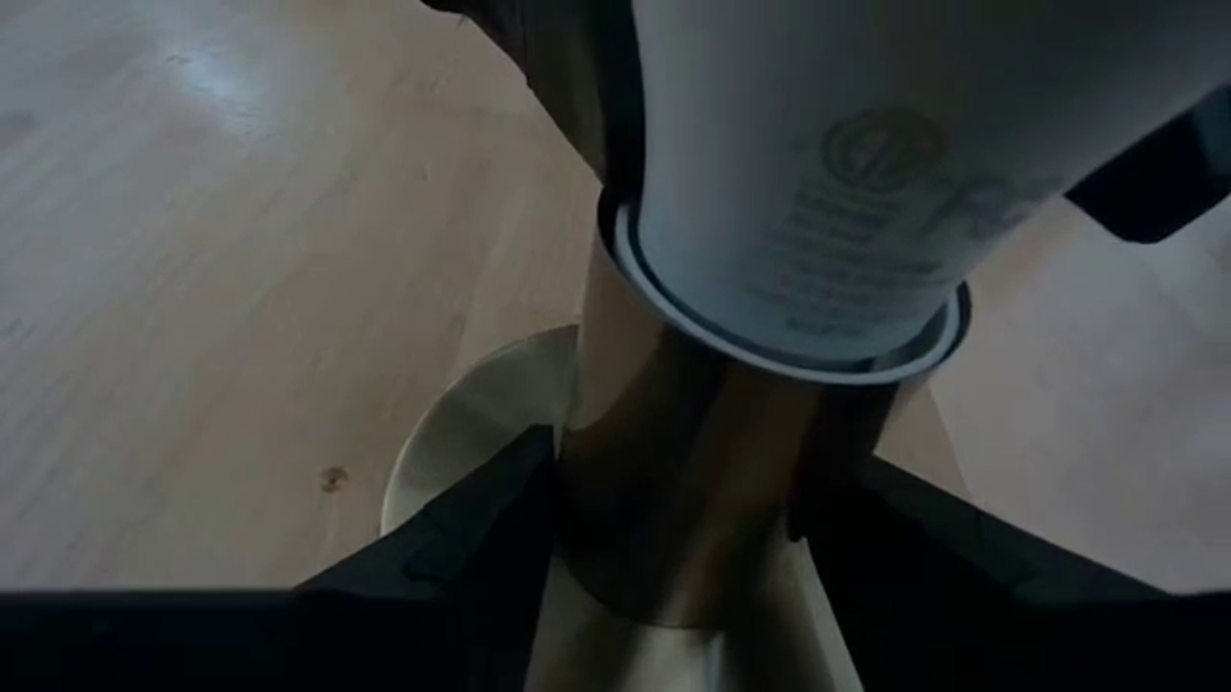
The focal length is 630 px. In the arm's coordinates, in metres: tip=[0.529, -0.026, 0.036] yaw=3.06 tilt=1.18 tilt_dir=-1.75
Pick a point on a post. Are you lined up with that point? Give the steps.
Post: at (672, 479)
Where the gripper would land if lowered straight down: (636, 547)
Offset right in the image ≈ -0.008 m (measured parallel to the ground, though from here the point appears right of the landing spot)
Offset up in the image ≈ -0.022 m (measured parallel to the ground, though from here the point appears above the landing spot)
Image right, in the arm's axes = (cos(yaw), sin(yaw)) = (cos(3.06), sin(3.06)) = (-0.997, 0.082)
Image up, in the arm's axes = (-sin(yaw), cos(yaw)) = (-0.082, -0.997)
Move = offset right · image right + offset up · image up = -0.008 · (-0.997, 0.082) + (-0.022) · (-0.082, -0.997) = (0.010, 0.021) m
Goal = tip + move = (0.529, -0.026) + (0.010, 0.021) = (0.539, -0.005) m
Length of the move = √(0.010² + 0.021²) = 0.023 m
Lined up (within 0.02 m)? 0.023 ≥ 0.02, so no
